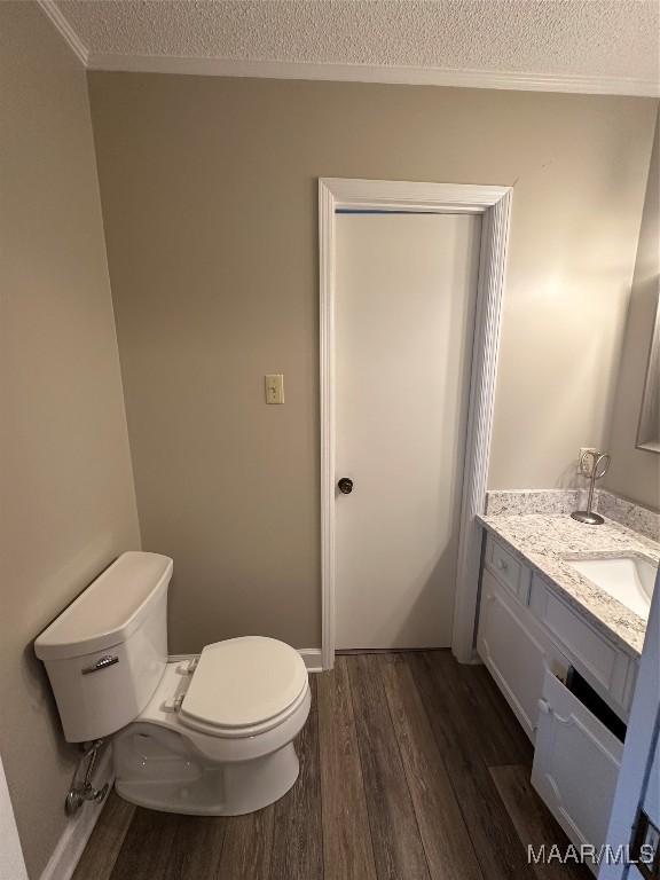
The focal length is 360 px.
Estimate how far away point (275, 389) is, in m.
1.43
